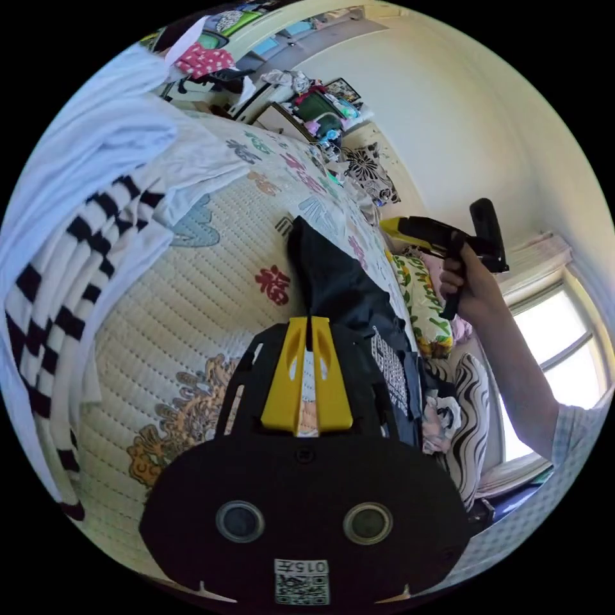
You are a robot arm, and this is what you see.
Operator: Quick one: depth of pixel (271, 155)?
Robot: 39.3 cm.
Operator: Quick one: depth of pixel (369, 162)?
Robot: 131.8 cm.
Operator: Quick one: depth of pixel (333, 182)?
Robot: 95.8 cm.
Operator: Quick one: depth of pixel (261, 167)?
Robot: 30.8 cm.
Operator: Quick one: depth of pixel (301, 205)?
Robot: 37.1 cm.
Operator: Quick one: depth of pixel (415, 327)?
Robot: 124.9 cm.
